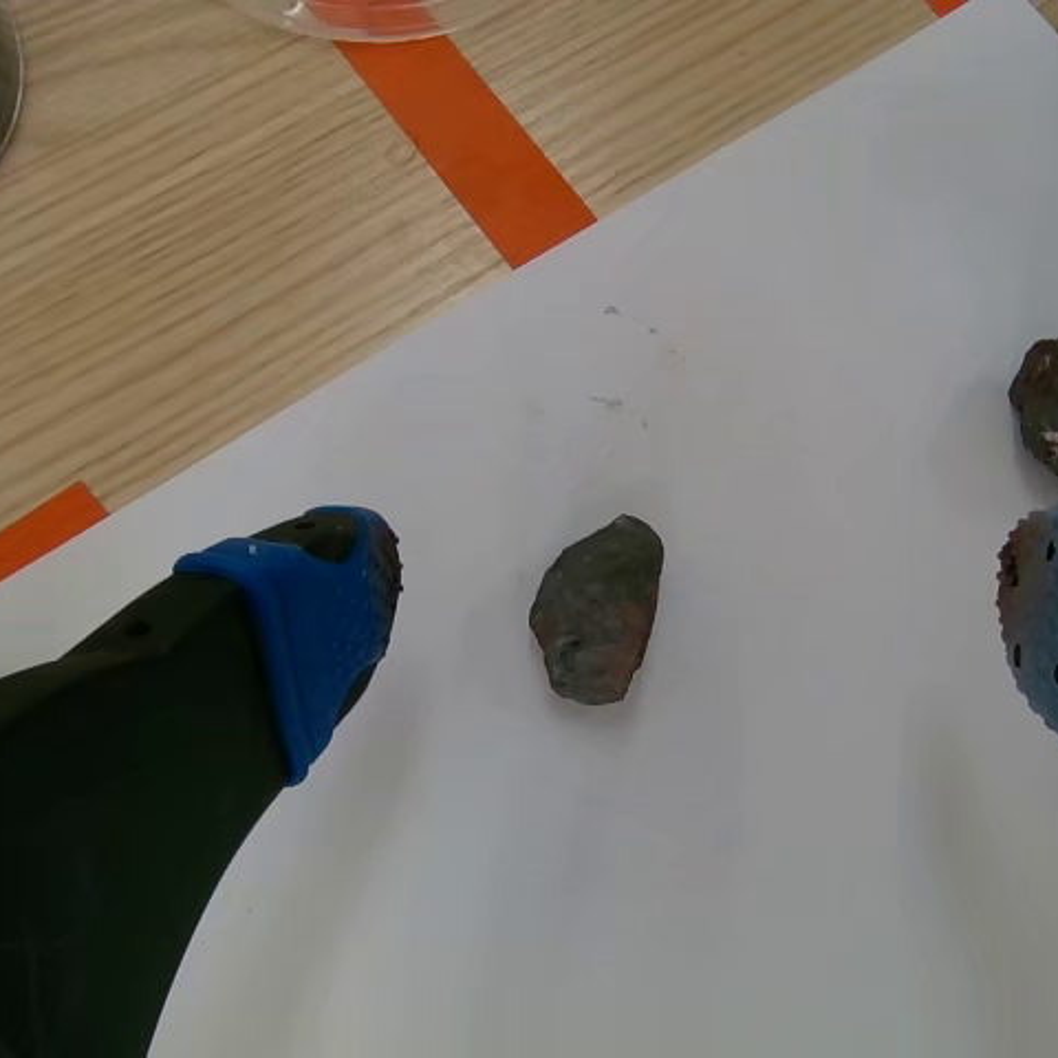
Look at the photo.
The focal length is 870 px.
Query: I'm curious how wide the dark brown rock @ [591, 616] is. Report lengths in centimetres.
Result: 1.8
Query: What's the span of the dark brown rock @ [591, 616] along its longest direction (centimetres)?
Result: 2.9
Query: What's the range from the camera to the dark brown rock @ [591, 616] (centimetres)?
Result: 12.9
